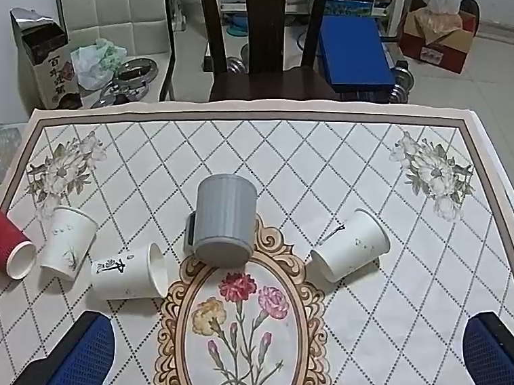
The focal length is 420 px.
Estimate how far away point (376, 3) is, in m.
2.186
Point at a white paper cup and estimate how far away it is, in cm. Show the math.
Location: (361, 241)
Edges: (320, 272), (381, 223)
Span in the image = sqrt((381 - 320)^2 + (272 - 223)^2) = 78 px
True span: about 10.3 cm
Depth = focal length * true span / span in the image = 420 * 10.3 / 78 = 55.5 cm
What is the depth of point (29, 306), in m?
0.510
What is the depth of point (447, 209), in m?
0.656
